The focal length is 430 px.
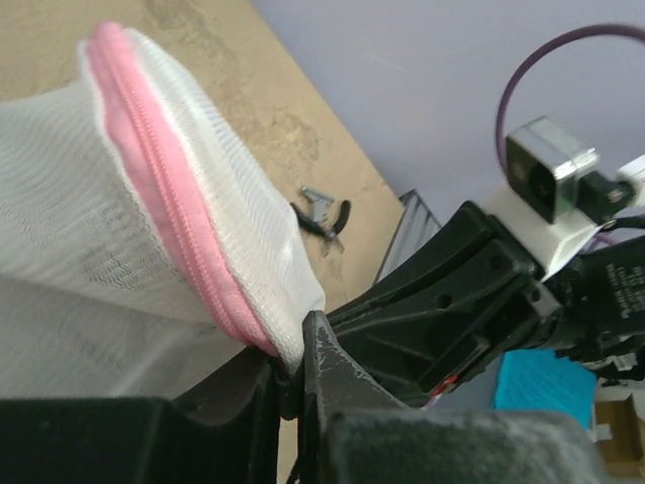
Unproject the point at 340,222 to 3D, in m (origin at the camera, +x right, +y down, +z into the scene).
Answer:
(0.022, -0.025, 0.554)

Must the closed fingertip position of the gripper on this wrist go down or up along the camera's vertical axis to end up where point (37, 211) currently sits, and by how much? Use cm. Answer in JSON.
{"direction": "up", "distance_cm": 3.6}

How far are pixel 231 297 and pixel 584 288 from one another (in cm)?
24.4

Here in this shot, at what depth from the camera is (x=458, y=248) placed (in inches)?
9.29

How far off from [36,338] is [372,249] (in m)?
0.476

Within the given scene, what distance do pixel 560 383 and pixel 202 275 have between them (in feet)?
2.959

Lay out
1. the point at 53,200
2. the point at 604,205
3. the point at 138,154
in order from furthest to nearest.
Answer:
1. the point at 604,205
2. the point at 53,200
3. the point at 138,154

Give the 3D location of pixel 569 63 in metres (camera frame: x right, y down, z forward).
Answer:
(0.306, -0.221, 0.532)

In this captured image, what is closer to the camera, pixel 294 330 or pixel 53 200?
pixel 294 330

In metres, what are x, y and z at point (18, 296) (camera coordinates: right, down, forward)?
(-0.109, 0.020, 0.153)

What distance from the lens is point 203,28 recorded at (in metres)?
0.507

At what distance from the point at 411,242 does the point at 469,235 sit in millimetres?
443

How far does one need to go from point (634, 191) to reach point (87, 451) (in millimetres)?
233

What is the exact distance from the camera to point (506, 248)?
0.728 feet

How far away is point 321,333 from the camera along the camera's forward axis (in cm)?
12.5

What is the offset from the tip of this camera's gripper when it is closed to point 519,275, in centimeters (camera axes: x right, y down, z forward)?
(10.7, -0.9, 6.9)

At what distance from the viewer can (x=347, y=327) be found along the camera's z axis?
0.755 ft

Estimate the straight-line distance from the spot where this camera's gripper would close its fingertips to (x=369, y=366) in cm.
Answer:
11.7

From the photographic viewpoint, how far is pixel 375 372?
0.251 m

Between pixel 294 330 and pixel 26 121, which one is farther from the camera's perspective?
pixel 26 121

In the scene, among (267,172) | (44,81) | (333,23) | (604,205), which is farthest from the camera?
(333,23)

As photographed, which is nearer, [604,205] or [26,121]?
[26,121]

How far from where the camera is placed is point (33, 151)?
14.0cm

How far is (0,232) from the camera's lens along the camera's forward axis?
143 millimetres

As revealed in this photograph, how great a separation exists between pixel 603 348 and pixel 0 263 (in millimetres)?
364

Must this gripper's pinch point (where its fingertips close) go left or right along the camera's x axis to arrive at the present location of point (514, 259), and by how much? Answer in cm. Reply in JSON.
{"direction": "right", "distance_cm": 10.4}

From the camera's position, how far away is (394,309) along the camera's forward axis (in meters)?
0.232
